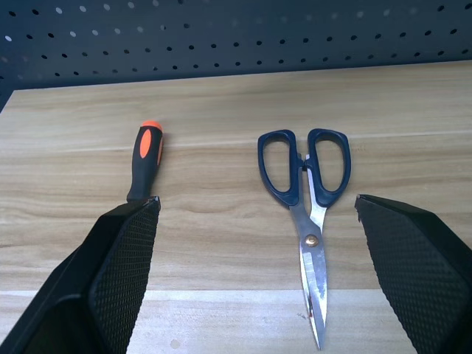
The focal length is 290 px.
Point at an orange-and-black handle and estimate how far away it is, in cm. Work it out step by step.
Pixel: (148, 145)
Opposite edges: (132, 160), (159, 163)
Span in pixels = sqrt((159 - 132)**2 + (163 - 160)**2) = 27 px
Physical span ~ 2.6 cm
Depth = focal length * physical span / span in pixels = 290 * 2.6 / 27 = 27.9 cm
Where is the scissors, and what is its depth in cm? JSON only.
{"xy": [323, 198], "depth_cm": 24.4}
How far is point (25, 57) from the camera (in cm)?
35.3
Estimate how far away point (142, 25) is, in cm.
31.5
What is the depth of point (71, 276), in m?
0.06
